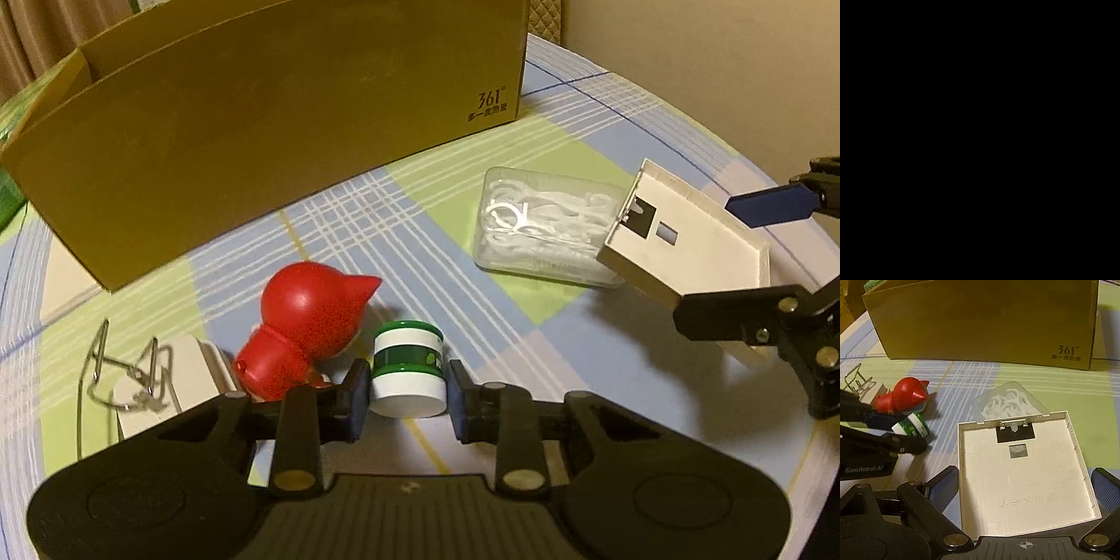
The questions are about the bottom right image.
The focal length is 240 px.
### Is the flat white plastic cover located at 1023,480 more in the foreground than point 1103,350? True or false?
True.

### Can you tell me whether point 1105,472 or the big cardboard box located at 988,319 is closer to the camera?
point 1105,472

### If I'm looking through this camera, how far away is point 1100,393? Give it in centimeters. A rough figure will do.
25

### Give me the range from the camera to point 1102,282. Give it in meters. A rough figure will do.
0.49

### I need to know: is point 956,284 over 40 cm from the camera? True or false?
False.

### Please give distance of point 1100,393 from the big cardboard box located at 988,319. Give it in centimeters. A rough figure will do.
16

